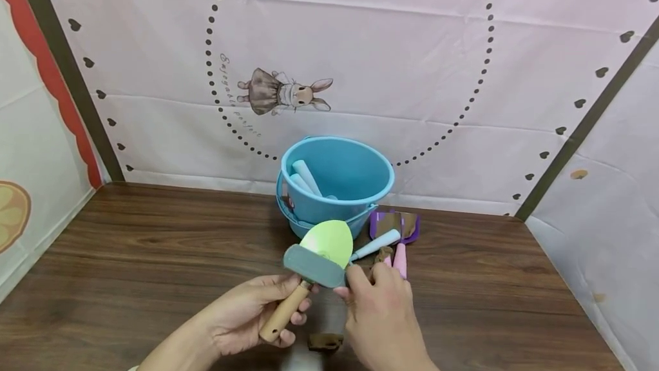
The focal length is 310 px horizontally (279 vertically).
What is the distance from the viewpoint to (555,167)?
673 mm

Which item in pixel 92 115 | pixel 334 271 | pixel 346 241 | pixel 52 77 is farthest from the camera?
pixel 92 115

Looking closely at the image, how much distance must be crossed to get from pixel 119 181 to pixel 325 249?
56.2 cm

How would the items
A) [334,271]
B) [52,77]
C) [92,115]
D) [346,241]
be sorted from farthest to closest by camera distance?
[92,115] → [52,77] → [346,241] → [334,271]

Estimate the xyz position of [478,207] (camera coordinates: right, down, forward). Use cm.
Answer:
(35.6, 5.8, 77.0)

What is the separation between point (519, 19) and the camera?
51.2 cm

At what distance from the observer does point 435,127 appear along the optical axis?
636 mm

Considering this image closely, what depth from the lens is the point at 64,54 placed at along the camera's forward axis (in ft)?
1.617

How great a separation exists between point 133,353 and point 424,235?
0.576m

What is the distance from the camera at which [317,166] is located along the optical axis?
26.09 inches

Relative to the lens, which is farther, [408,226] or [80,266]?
[408,226]

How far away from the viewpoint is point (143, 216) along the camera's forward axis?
632 millimetres

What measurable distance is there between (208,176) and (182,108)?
0.185 metres

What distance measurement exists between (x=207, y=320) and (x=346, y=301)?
0.527ft

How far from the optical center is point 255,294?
365 mm

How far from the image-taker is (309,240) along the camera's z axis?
1.390 ft

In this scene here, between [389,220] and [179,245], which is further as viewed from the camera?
[389,220]

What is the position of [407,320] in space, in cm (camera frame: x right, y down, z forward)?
(8.5, 16.4, 35.2)

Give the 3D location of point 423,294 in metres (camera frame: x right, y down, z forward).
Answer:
(0.170, 0.219, 0.582)

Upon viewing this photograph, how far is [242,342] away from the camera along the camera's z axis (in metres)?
0.357

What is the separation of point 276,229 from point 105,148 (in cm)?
40.8

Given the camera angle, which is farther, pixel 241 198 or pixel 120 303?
pixel 241 198

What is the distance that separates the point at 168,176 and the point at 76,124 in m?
0.198
